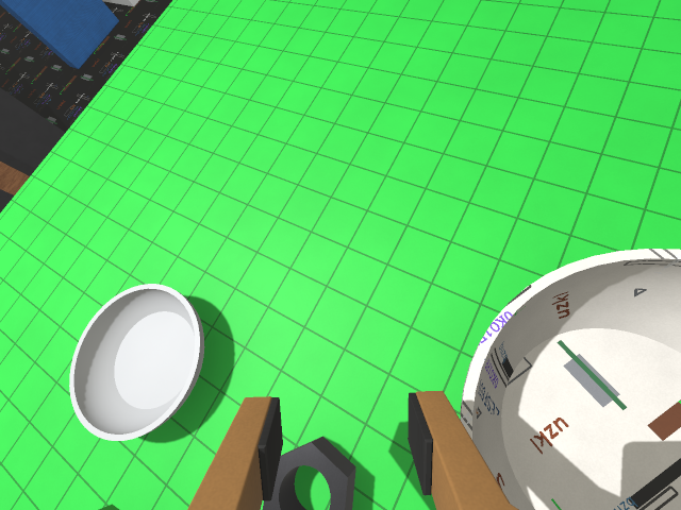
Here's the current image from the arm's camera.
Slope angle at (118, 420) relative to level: 52°
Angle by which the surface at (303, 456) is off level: 0°
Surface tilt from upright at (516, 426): 90°
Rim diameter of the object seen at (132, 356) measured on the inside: 8 centimeters
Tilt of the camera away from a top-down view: 24°
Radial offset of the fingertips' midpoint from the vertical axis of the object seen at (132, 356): 14 centimeters
